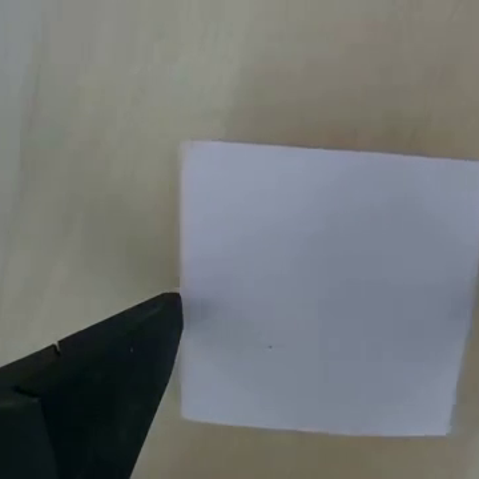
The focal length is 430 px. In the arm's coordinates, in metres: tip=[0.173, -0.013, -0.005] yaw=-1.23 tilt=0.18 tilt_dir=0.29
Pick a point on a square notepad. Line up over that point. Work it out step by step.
Square notepad: at (333, 234)
Spot straight below the gripper: (336, 304)
Offset right in the image ≈ -0.002 m
Offset up in the image ≈ 0.020 m
Image right, in the arm's axes = (cos(yaw), sin(yaw)) = (cos(-1.23), sin(-1.23)) = (0.334, -0.942)
Image up, in the arm's axes = (-sin(yaw), cos(yaw)) = (0.942, 0.334)
Move = offset right × image right + offset up × image up = -0.002 × (0.334, -0.942) + 0.020 × (0.942, 0.334) = (0.018, 0.009) m
Target = tip + move = (0.173, -0.013) + (0.018, 0.009) = (0.191, -0.004) m
Length of the move = √(0.018² + 0.009²) = 0.02012 m
Lined up before the move (within 0.02 m)? 0.02012 ≥ 0.02, so no
